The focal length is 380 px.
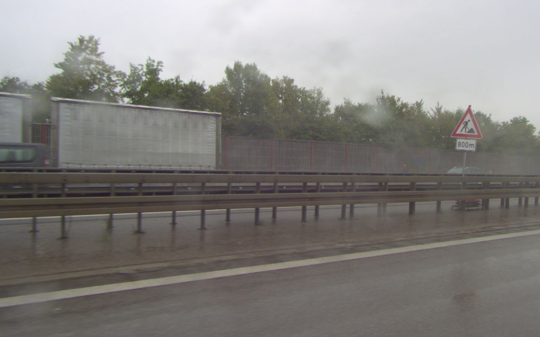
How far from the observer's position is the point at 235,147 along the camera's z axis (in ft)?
68.4

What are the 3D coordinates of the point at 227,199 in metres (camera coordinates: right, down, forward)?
(-0.92, 0.66, 8.27)

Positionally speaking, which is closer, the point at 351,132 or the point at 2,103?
the point at 2,103

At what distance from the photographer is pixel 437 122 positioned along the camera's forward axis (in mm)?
13334

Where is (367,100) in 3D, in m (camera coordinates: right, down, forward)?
(11.12, -7.39, 42.80)

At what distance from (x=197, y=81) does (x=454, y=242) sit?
984 inches

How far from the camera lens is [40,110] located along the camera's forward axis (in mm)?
16435

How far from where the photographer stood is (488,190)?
41.4 feet

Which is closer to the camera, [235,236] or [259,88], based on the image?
[235,236]

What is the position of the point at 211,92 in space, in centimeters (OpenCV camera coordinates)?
(-508, -631, 3311)

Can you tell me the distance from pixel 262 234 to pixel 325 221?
2.16 meters

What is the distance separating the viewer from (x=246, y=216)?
9.58 meters

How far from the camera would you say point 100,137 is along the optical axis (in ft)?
57.5

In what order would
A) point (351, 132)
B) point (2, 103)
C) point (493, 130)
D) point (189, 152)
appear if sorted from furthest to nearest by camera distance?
1. point (351, 132)
2. point (189, 152)
3. point (2, 103)
4. point (493, 130)

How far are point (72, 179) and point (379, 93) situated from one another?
39.3 meters

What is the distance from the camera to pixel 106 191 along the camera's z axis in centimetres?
805

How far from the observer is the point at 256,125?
1315 inches

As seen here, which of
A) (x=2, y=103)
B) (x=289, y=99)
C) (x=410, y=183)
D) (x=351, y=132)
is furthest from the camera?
(x=351, y=132)

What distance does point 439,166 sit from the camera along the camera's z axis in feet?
43.8

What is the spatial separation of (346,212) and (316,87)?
91.5 ft

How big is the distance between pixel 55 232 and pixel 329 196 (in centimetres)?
604

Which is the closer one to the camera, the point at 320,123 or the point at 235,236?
the point at 235,236

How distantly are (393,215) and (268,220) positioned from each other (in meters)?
3.83
